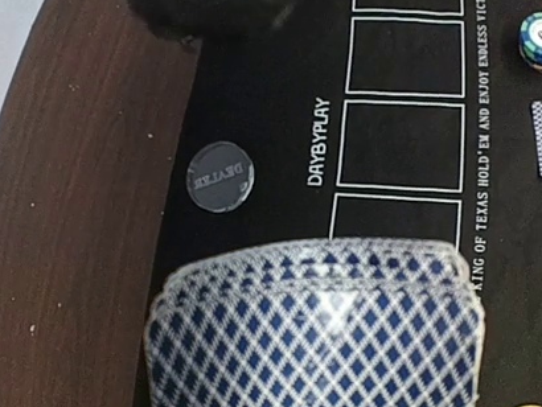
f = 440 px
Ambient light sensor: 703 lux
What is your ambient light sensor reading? 703 lux
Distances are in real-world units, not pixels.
How far do you reckon pixel (x=391, y=337) is from pixel (x=210, y=69)? A rough figure will do. 0.38 m
Seen from the camera, which is farther off, pixel (x=391, y=337) or pixel (x=210, y=69)? pixel (x=210, y=69)
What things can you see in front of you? I can see playing cards, a round dealer button, a poker mat with printed white boxes, part of a poker chip and a wooden surface.
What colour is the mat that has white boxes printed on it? The mat is black.
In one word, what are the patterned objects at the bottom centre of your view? Cards
Find the distance between the fanned card deck at pixel (x=312, y=373) and the camera. A rough figure will do. 0.06 m
